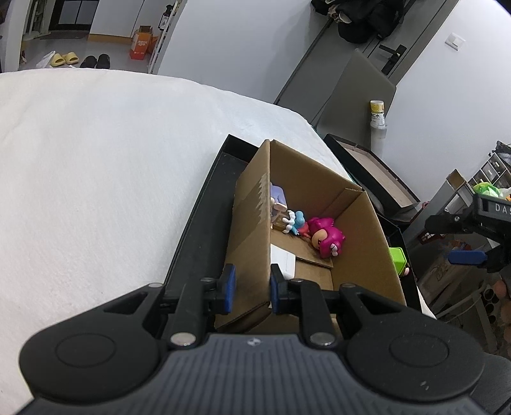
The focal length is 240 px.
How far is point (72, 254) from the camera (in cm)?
16.8
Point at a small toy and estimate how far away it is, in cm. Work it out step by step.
Pixel: (327, 238)
Edges: (312, 245), (337, 228)
Size in the image = √((337 - 312)² + (245 - 228)²) = 30 px
Actual size ≈ 3.8 cm
Distance from the camera = focal length · actual size / size in the image = 240 · 3.8 / 30 = 30.4 cm
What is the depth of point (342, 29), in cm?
98.4
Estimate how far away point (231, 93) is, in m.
0.589
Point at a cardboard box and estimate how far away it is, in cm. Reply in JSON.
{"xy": [315, 191], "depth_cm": 29.7}
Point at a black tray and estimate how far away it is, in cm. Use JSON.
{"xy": [199, 257], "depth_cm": 23.0}
